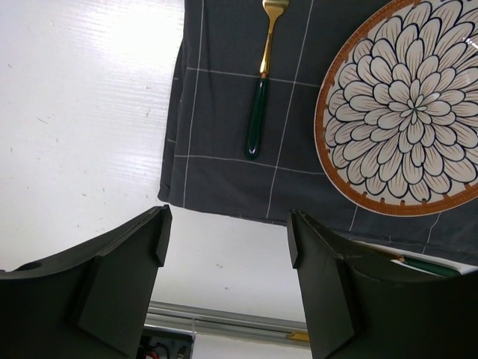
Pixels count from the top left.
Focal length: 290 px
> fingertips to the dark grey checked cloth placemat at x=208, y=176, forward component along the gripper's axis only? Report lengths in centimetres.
I'd say 12.8 cm.
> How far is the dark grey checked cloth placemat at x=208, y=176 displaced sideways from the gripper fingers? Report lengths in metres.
0.029 m to the left to line up with the dark grey checked cloth placemat at x=208, y=176.
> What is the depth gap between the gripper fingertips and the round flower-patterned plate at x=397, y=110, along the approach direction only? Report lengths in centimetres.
I'd say 15.3 cm.
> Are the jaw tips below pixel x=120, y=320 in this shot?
No.
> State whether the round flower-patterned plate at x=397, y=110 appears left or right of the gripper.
Should be right.
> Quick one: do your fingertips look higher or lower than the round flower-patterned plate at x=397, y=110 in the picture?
In the picture, the fingertips appear lower than the round flower-patterned plate at x=397, y=110.
